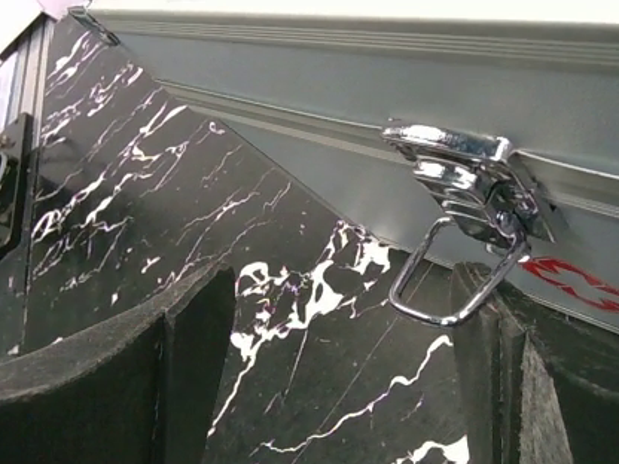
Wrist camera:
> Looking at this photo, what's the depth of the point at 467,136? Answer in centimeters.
10.1 centimeters
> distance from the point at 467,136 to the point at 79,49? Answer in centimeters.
65.6 centimeters
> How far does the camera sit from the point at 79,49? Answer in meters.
0.664 meters
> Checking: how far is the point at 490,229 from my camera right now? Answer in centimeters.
12.1 centimeters
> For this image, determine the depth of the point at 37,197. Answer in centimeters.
55.1 centimeters
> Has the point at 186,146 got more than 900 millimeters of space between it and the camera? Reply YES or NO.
NO
